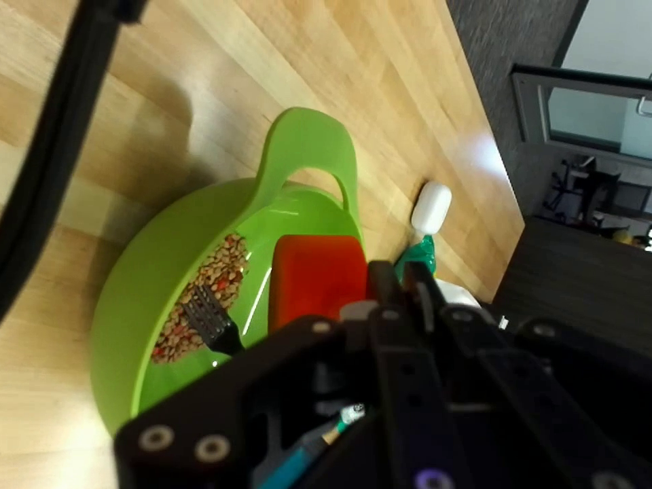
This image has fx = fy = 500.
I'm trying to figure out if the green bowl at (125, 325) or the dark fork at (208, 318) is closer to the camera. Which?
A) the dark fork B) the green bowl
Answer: B) the green bowl
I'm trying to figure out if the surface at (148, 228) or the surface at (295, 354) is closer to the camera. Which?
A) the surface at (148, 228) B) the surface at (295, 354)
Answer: B) the surface at (295, 354)
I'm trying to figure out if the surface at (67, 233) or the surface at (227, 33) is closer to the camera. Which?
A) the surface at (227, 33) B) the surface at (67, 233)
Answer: B) the surface at (67, 233)
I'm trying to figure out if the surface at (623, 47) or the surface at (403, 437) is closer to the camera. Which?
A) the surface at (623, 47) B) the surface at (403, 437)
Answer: B) the surface at (403, 437)
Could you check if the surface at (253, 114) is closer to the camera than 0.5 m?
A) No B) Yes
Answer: B) Yes
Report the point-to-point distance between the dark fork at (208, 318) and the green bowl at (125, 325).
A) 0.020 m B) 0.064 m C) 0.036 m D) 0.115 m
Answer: D) 0.115 m
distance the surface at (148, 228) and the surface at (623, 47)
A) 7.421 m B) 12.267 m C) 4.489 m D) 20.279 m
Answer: C) 4.489 m
